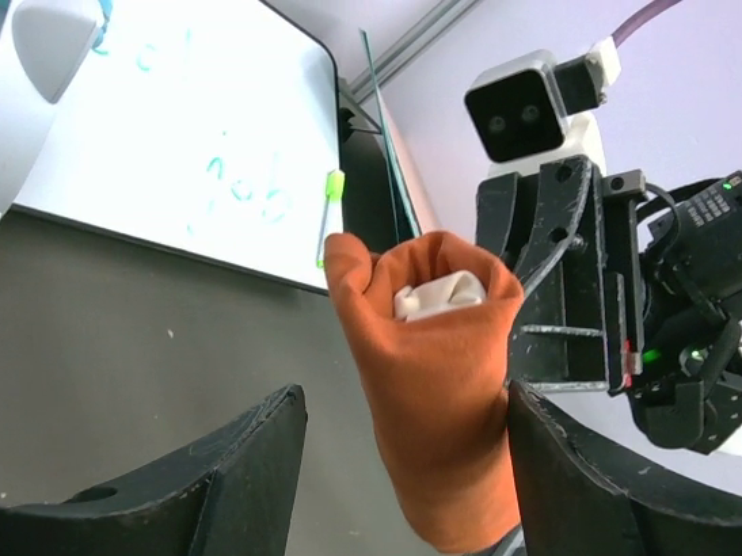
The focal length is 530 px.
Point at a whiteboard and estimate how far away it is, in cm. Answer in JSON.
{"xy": [193, 143], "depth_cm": 42.2}
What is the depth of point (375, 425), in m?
0.143
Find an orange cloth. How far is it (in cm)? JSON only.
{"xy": [430, 372], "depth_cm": 12.7}
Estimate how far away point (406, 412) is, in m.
0.132
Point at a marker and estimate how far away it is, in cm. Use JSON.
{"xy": [334, 189], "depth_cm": 53.4}
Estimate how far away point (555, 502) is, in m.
0.098
